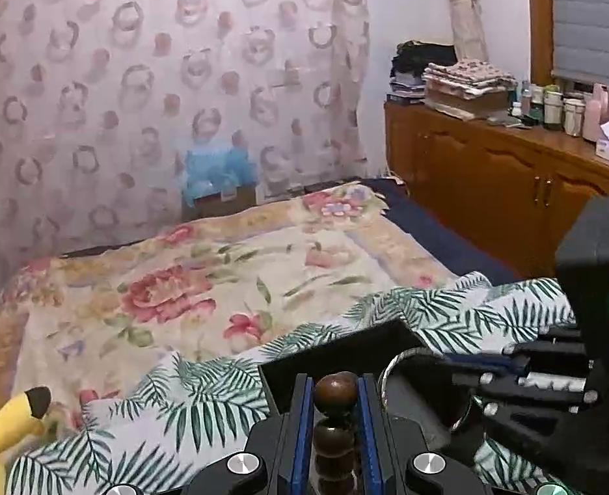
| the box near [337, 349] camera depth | 0.32m. |
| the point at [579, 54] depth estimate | 1.35m. |
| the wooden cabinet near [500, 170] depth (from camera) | 1.49m. |
